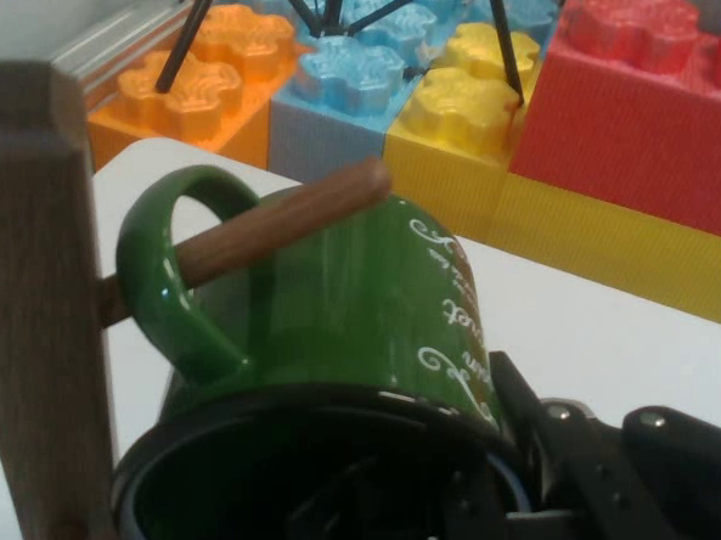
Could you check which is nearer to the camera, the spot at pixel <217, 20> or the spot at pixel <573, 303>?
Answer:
the spot at pixel <573, 303>
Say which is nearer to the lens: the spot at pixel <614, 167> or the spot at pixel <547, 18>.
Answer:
the spot at pixel <614, 167>
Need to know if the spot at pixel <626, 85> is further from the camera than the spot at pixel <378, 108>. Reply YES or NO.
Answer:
NO
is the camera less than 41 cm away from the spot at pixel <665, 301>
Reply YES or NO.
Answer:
NO
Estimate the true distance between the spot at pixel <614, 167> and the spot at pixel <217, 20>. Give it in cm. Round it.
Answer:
approx. 51 cm
